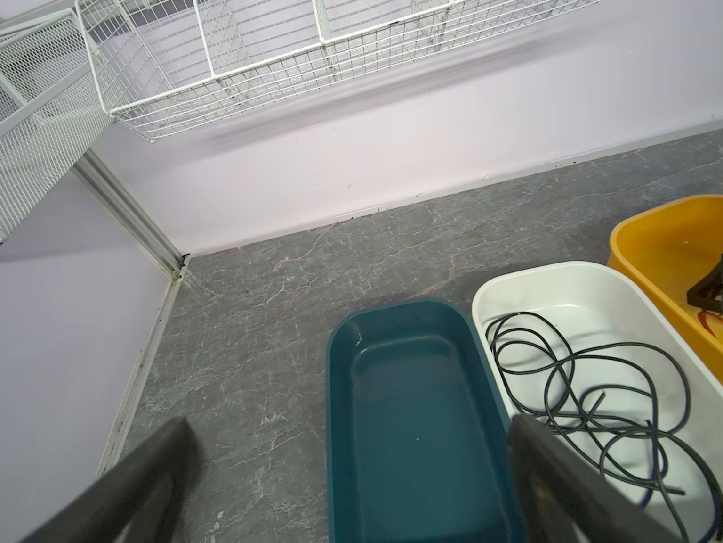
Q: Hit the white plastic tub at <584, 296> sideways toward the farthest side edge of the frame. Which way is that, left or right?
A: left
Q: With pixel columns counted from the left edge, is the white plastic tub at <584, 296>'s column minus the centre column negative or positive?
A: positive
